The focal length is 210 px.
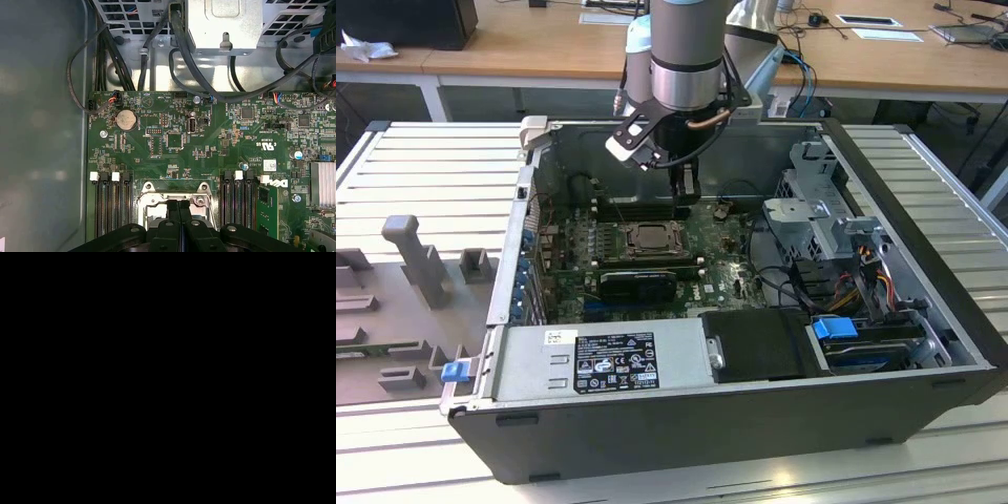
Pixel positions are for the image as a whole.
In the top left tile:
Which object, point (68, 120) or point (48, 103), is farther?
point (68, 120)

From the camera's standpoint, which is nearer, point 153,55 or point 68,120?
point 68,120

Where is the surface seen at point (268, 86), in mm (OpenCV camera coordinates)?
(99, -41, 203)

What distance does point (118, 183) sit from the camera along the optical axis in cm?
19.8

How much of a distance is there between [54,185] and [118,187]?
0.06 metres

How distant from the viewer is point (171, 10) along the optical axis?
155mm

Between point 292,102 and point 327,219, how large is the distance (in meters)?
0.12

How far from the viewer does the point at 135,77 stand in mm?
230

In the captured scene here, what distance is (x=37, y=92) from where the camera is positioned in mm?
134

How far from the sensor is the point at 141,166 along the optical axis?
0.21 meters

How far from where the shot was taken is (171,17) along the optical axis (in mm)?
152

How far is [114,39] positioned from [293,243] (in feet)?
0.92

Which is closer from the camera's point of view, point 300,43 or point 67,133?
point 67,133

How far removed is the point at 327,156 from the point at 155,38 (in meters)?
0.21

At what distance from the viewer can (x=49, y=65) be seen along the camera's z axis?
0.15 m

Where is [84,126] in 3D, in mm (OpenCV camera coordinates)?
(-82, -2, 208)

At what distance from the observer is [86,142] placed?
211 mm
